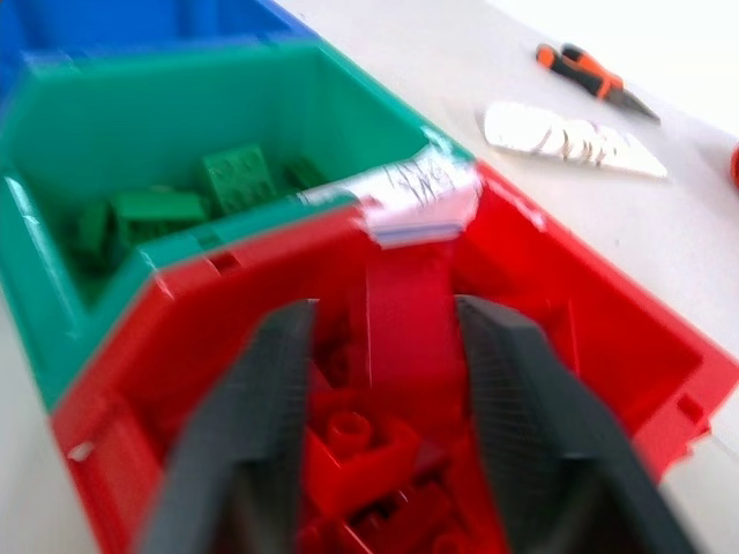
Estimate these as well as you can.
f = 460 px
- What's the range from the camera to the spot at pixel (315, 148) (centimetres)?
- 27 cm
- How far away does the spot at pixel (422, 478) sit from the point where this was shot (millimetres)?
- 143 mm
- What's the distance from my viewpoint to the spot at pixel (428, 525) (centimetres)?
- 14 cm
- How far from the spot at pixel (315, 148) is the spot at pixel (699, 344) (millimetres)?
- 209 mm
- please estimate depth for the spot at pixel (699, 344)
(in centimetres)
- 16 cm
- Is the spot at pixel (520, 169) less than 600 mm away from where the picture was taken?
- yes
